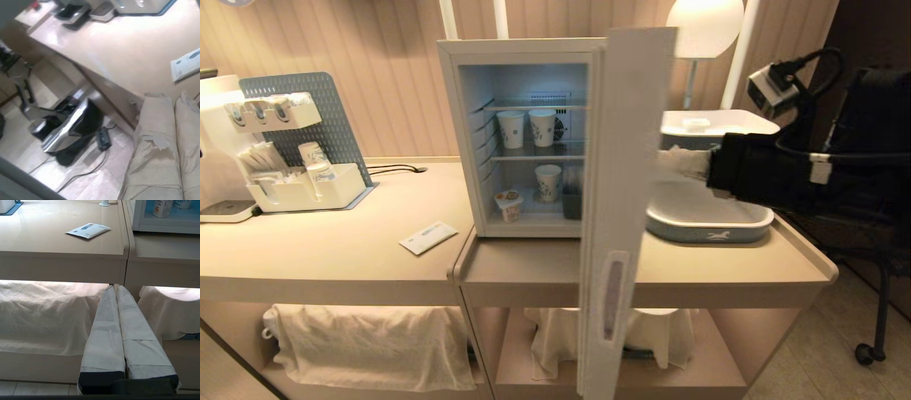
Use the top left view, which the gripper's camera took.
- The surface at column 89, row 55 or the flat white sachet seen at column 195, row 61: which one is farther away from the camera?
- The surface at column 89, row 55.
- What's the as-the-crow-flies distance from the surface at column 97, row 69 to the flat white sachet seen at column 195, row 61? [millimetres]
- 463 millimetres.
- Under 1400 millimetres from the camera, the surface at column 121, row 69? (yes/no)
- Yes.
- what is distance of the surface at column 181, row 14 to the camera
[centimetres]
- 97.8 centimetres.
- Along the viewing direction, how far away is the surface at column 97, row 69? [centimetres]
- 111.4 centimetres.
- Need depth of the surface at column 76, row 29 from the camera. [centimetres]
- 169.0 centimetres.
